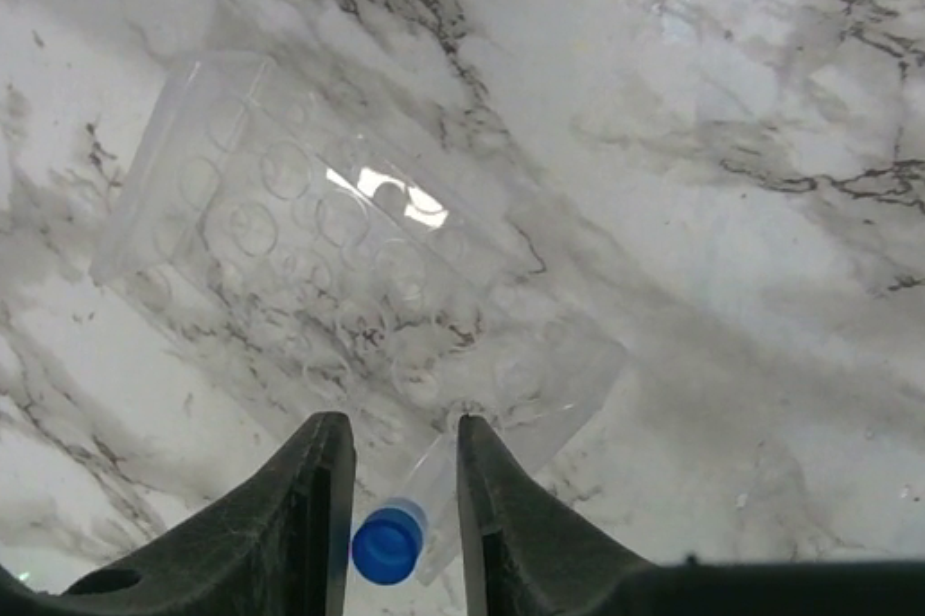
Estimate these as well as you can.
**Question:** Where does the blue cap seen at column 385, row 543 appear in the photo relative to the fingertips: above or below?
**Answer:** In the photo, the blue cap seen at column 385, row 543 is below the fingertips.

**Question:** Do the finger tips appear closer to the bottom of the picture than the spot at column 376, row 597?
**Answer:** No.

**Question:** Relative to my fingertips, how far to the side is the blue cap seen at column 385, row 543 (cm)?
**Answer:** I'd say 0.3 cm to the left.

